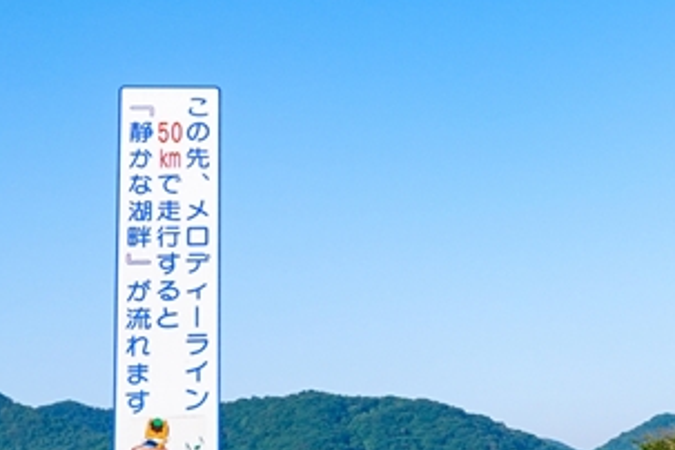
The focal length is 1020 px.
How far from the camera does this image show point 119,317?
33.8 feet

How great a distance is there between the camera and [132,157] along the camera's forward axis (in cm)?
1080

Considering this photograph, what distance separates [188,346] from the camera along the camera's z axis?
33.2 feet

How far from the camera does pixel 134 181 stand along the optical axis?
35.2ft

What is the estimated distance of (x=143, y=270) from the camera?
10.4 meters

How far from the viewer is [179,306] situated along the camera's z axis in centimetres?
1024

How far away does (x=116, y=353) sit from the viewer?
1017 cm
